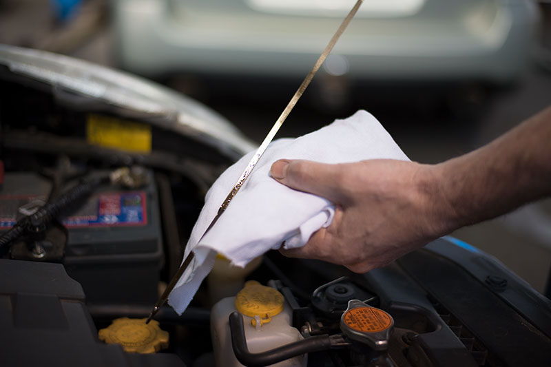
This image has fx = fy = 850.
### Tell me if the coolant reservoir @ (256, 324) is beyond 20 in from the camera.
yep

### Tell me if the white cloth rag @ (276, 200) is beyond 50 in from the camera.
nope

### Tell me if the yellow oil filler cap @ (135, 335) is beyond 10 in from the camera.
yep

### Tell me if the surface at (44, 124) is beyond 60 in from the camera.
nope

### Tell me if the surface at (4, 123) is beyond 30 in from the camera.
yep

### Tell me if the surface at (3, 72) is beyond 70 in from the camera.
nope

